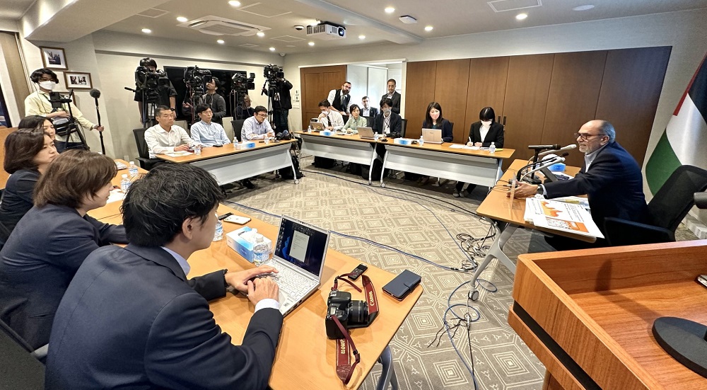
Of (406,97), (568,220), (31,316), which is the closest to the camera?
(31,316)

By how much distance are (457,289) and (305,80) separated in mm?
7668

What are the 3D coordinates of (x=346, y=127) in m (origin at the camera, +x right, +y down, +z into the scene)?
(-0.14, -1.39, 6.09)

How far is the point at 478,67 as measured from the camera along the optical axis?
5621 mm

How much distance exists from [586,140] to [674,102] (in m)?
3.49

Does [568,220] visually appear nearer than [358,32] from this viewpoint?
Yes

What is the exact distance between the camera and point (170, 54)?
6.59 metres

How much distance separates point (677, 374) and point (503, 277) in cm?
208

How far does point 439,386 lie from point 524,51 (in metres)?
5.62

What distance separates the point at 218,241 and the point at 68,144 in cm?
454

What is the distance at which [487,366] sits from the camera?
5.64 feet

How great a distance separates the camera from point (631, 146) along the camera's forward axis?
457 centimetres

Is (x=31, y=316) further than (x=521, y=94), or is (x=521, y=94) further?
(x=521, y=94)

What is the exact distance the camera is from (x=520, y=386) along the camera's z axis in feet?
5.25

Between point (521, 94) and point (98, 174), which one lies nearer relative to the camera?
point (98, 174)

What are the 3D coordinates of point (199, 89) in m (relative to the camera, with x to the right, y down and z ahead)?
(-2.94, -2.00, 5.63)

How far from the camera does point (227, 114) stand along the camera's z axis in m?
8.14

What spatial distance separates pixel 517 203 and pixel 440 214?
162cm

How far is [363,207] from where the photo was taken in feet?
13.5

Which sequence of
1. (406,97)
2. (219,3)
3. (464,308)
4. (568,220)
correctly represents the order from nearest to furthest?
(568,220)
(464,308)
(219,3)
(406,97)

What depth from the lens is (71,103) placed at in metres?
4.53

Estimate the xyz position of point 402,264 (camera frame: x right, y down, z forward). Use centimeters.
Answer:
(45, 63, 271)

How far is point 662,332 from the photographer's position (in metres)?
0.68
